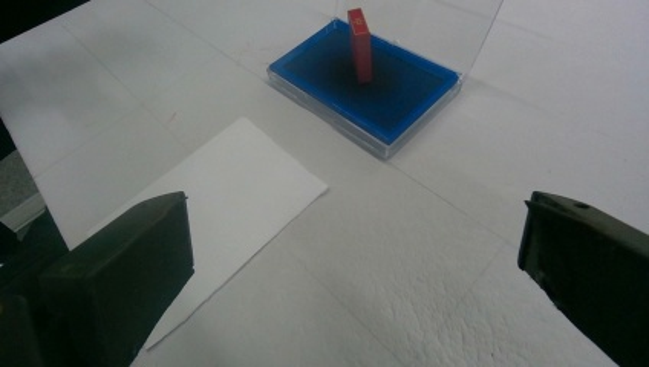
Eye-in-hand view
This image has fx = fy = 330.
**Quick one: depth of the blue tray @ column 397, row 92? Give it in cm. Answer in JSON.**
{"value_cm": 24.8}

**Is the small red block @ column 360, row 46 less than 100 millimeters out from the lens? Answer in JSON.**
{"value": false}

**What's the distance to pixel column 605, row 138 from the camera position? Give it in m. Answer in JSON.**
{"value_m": 0.221}

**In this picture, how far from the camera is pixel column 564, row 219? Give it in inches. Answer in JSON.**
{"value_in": 3.0}

